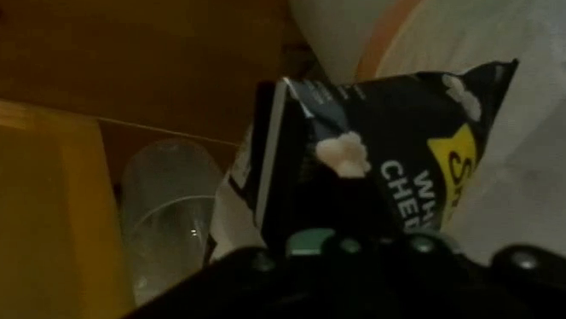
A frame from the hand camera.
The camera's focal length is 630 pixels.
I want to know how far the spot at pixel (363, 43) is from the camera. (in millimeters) 471mm
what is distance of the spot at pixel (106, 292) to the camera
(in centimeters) 45.6cm
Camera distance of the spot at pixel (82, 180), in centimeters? 53.6cm
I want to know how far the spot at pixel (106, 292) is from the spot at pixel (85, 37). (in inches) 9.3in
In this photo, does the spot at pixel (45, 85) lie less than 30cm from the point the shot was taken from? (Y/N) N
